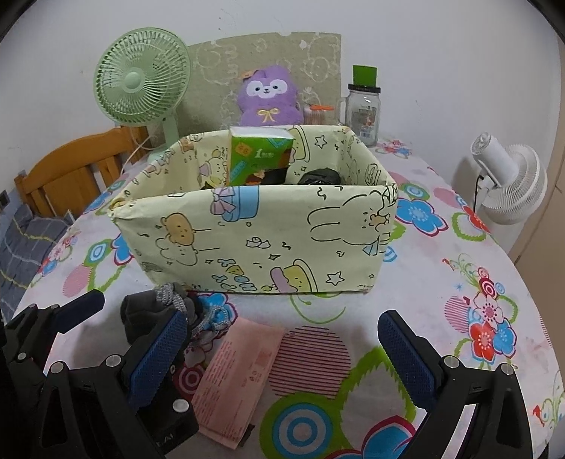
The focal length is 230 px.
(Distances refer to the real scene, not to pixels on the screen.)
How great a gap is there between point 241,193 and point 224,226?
2.5 cm

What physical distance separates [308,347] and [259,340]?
0.115 ft

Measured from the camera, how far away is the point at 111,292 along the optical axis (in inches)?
7.51

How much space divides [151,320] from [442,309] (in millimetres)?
228

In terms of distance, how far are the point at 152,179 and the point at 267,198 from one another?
0.13 metres

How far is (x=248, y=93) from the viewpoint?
1.496 feet

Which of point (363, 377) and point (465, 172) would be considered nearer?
point (363, 377)

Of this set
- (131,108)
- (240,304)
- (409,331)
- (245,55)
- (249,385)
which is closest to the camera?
(409,331)

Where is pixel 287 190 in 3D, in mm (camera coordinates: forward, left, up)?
(123, -3, 21)

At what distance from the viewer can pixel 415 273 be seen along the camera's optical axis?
0.636 feet

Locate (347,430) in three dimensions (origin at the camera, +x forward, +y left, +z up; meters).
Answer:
(0.098, -0.041, -0.122)

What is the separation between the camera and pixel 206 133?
24.5 centimetres

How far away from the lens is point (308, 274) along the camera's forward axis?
164 mm

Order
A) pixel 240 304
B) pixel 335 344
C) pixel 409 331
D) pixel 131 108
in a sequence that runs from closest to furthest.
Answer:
pixel 409 331
pixel 335 344
pixel 240 304
pixel 131 108

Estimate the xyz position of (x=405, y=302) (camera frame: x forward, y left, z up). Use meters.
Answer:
(0.170, -0.105, -0.061)

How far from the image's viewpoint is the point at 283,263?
6.19 inches

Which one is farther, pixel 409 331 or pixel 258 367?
pixel 258 367

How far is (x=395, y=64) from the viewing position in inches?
17.79

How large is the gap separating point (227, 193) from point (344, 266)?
0.09 metres

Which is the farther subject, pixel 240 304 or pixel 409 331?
pixel 240 304

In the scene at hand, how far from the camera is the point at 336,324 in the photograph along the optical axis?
161 millimetres

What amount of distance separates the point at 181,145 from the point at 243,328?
0.676ft

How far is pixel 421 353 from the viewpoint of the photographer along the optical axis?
67 mm
